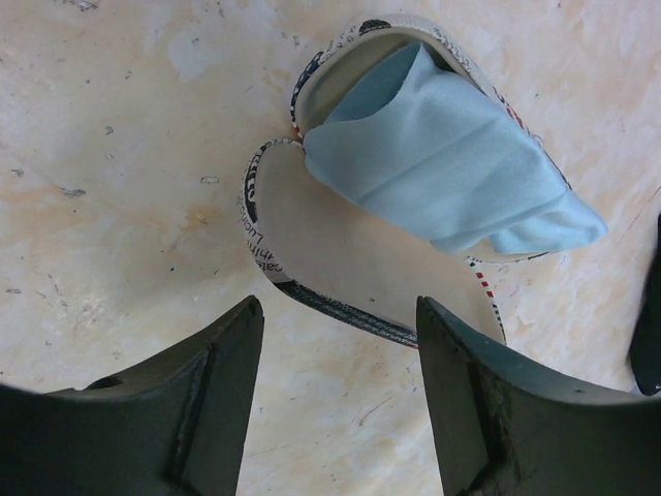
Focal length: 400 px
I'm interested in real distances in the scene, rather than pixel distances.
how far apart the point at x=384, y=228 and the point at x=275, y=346 My estimate is 0.07 metres.
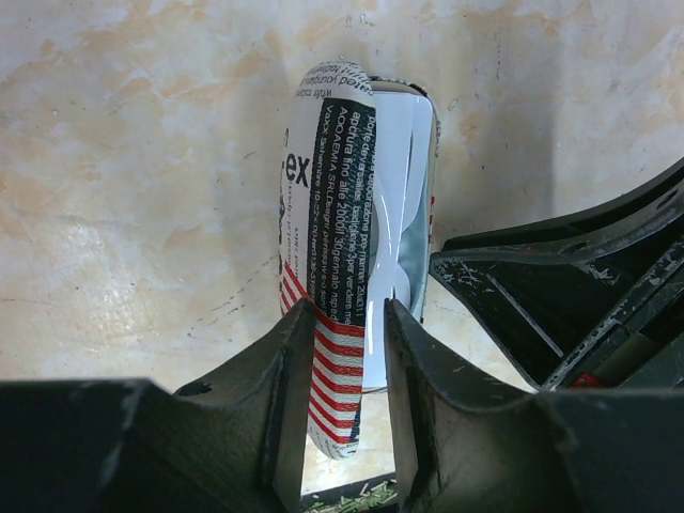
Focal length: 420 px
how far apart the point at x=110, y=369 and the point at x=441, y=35 My estimate is 0.24 metres.
